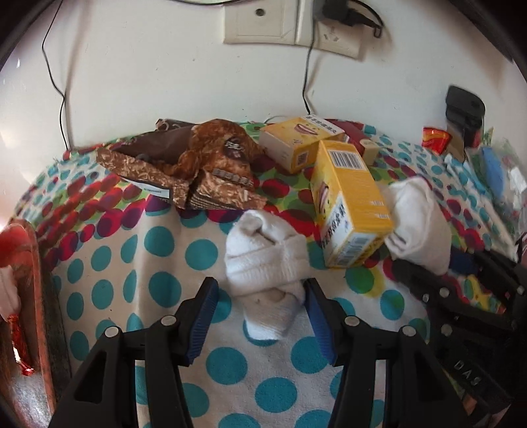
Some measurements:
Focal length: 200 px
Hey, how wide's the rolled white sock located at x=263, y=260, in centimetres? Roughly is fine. Maybe 5 centimetres.
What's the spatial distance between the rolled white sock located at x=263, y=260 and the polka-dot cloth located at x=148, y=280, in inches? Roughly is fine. They're about 3 inches apart.
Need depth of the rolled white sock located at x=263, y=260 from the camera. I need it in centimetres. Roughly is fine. 10 centimetres from the camera.
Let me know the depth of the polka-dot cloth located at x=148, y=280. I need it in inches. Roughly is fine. Around 4 inches.
